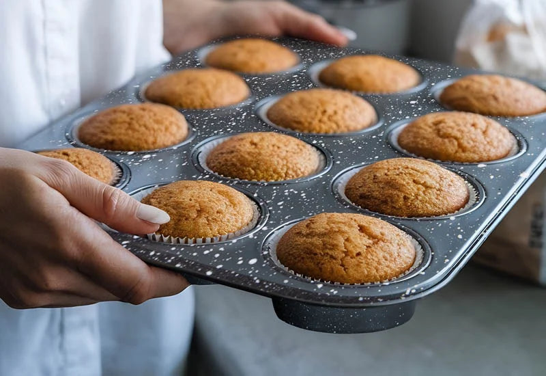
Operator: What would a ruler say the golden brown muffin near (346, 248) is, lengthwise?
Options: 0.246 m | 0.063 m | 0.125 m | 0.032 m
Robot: 0.063 m
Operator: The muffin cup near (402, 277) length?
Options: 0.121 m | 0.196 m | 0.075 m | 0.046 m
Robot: 0.075 m
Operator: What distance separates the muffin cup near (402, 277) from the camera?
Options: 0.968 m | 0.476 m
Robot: 0.476 m
